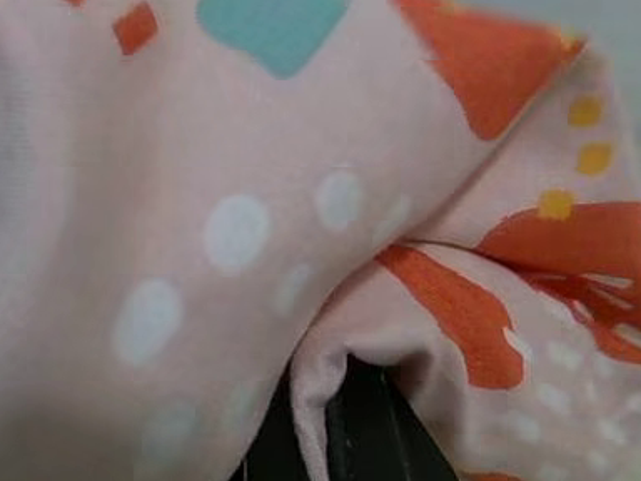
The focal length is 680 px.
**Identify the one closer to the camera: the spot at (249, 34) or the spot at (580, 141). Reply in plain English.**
Of the spot at (249, 34) and the spot at (580, 141), the one in front from the camera's view is the spot at (249, 34).

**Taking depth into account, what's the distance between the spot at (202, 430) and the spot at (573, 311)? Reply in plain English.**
From the spot at (202, 430) to the spot at (573, 311) it is 74 millimeters.

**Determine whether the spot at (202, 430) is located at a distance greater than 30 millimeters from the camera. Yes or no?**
Yes.

